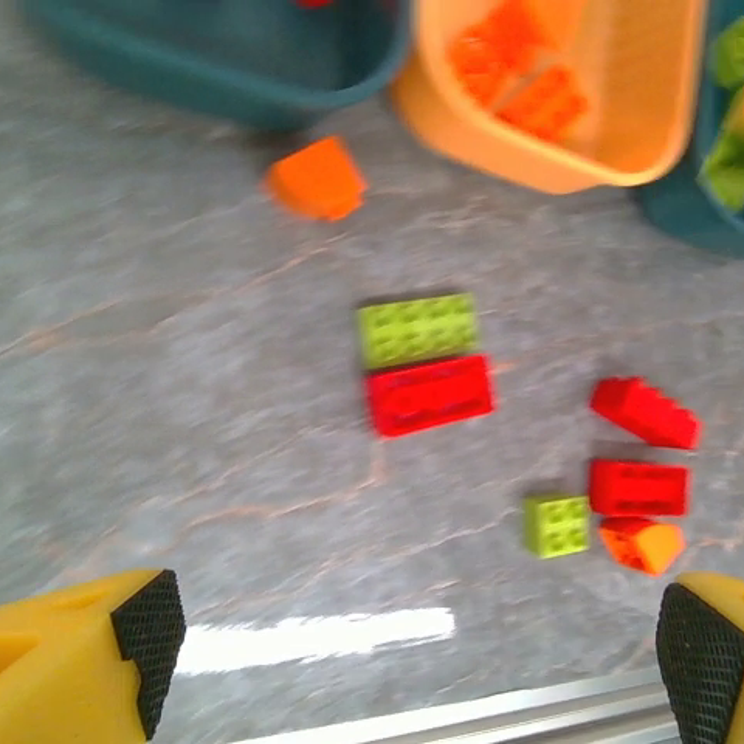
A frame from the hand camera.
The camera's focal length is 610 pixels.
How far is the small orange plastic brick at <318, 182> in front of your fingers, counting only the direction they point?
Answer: 8.5 inches
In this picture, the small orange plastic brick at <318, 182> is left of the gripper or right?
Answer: left
